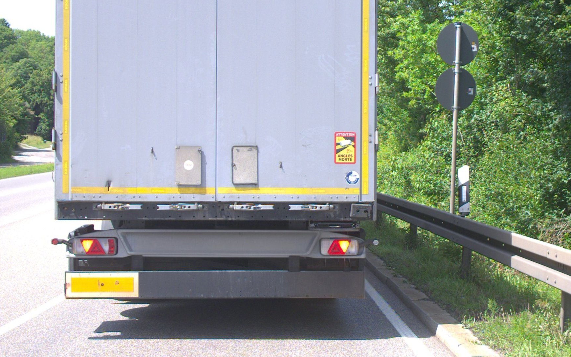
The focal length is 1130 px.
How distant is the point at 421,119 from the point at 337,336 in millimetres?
27778

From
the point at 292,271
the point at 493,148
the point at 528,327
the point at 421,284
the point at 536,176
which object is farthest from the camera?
the point at 493,148

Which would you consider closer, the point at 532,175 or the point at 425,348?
the point at 425,348

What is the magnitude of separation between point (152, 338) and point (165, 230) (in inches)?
69.6

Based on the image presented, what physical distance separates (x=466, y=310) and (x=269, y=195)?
2355 millimetres

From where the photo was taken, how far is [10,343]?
888 cm

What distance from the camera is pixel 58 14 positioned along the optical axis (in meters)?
8.72

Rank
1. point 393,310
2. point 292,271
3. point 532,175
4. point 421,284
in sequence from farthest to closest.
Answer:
point 532,175
point 421,284
point 393,310
point 292,271

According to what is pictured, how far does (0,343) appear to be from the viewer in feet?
29.4

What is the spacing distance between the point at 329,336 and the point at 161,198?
185 cm

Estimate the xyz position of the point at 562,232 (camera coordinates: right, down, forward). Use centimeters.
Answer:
(396, 77, 1605)

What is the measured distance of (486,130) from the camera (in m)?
23.0

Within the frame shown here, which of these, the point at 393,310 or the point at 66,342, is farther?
the point at 393,310

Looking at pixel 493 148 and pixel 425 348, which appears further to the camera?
pixel 493 148

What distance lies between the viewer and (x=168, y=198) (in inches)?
346

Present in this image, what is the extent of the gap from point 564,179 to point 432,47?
10135mm

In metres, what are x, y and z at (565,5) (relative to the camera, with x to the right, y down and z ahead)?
(3.85, -2.37, 15.42)

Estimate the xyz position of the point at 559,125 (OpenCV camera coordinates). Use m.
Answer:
(5.00, -0.96, 20.54)

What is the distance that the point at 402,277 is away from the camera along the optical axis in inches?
508

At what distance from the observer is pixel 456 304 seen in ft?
34.4

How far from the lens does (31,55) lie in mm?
8746

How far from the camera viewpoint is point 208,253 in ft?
29.7

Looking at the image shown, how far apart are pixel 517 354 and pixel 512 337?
451 millimetres
